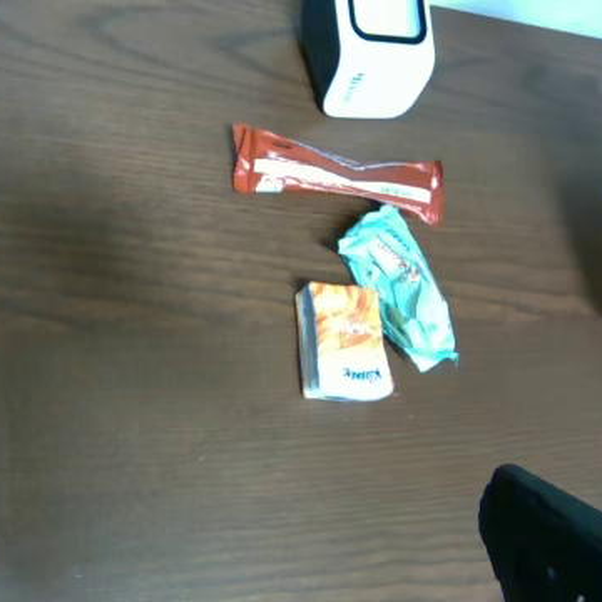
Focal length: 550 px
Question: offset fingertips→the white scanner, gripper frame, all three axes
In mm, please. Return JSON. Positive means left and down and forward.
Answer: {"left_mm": -105, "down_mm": -73, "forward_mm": 379}

